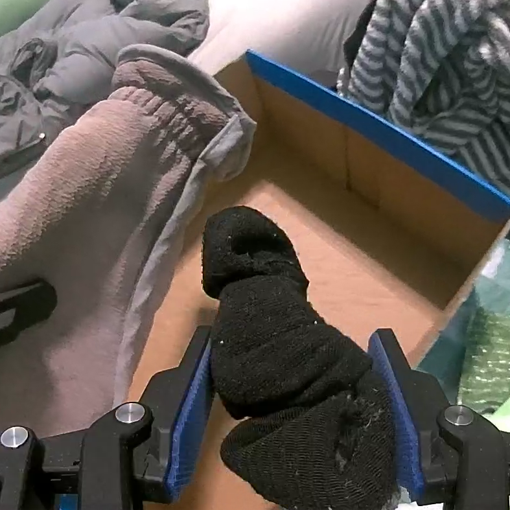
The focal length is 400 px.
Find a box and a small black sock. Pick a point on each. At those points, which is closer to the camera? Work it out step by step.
Box: at (393, 231), depth ~ 31.5 cm
Small black sock: at (314, 447), depth ~ 8.3 cm
Comparison: 8.3 < 31.5
Closer to the camera: small black sock
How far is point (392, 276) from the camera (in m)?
0.301
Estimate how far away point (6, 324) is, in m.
0.118
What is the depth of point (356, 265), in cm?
31.0
